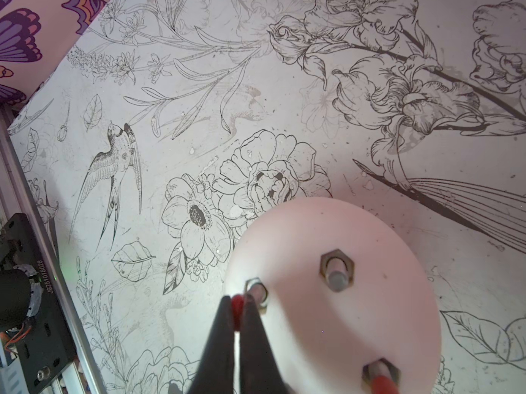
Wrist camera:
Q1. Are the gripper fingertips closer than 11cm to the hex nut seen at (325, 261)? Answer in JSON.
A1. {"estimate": true}

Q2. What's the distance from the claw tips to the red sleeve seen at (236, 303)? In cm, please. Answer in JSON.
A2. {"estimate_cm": 0.4}

